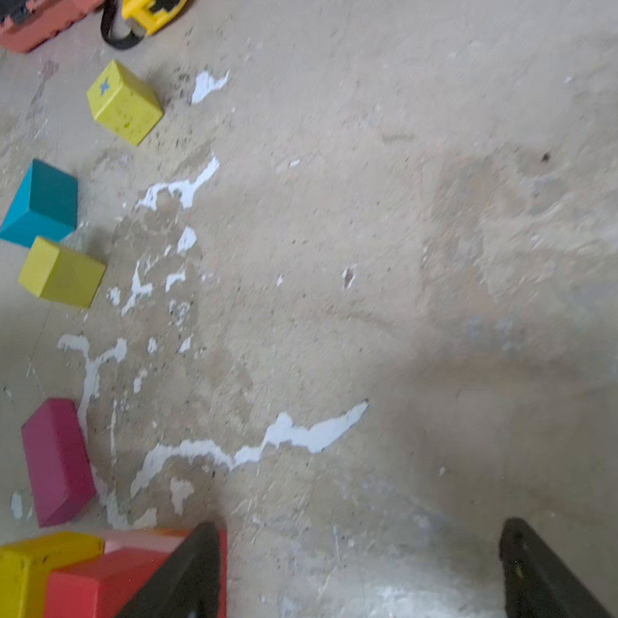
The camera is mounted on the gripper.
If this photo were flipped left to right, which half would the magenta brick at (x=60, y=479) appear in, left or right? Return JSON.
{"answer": "right"}
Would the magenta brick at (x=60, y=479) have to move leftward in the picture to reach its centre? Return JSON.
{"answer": "no"}
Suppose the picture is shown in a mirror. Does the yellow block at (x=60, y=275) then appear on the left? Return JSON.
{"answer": "no"}
